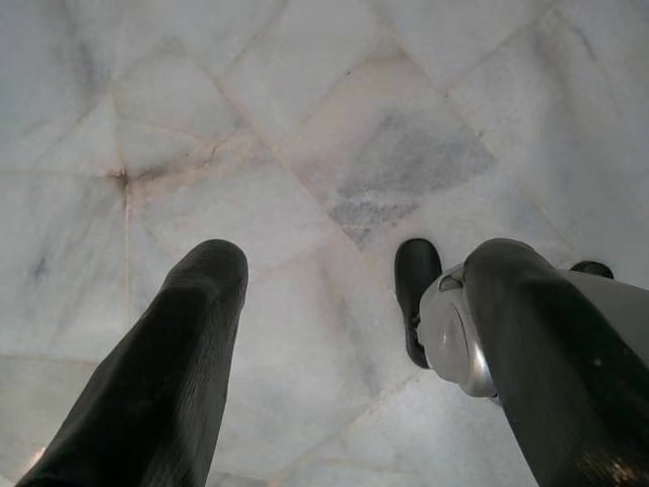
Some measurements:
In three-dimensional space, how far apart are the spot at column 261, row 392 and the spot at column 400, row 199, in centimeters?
~36.7 cm

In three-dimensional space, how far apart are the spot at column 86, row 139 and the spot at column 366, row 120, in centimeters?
~45.3 cm

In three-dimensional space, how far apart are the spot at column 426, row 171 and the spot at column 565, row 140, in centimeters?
~20.4 cm

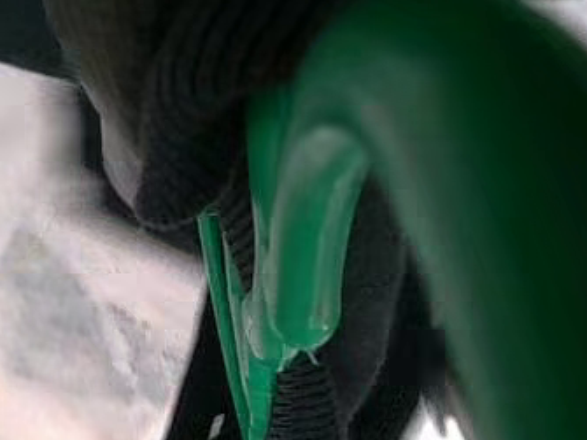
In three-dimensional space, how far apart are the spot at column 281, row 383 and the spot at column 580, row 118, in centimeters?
~6.3 cm

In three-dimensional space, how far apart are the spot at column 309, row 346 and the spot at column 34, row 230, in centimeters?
~69.3 cm

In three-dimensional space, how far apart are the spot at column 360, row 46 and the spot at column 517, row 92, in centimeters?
~2.1 cm

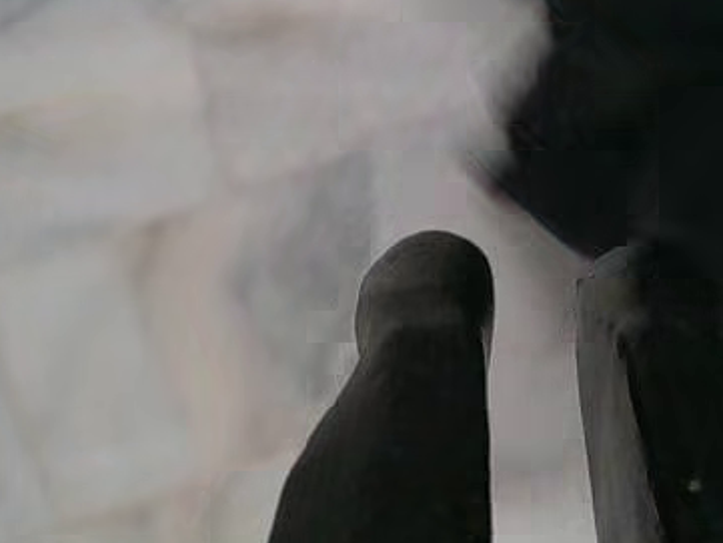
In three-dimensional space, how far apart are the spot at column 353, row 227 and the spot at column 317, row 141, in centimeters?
~9.0 cm

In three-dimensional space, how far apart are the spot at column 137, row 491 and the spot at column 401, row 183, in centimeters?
~36.4 cm

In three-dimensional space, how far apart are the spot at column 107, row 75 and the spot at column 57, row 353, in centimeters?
~27.3 cm

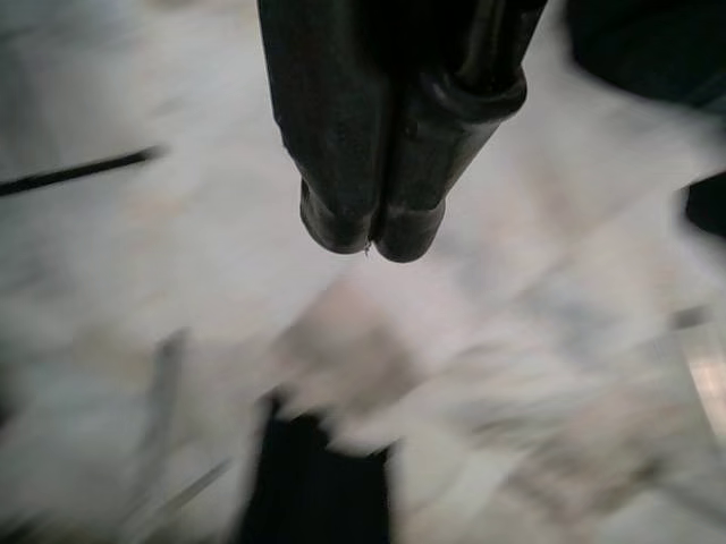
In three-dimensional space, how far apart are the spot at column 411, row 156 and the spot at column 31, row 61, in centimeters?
~104.5 cm

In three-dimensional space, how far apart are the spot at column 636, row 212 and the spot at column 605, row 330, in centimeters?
~24.1 cm

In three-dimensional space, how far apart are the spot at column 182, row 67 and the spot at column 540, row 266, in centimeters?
~74.4 cm

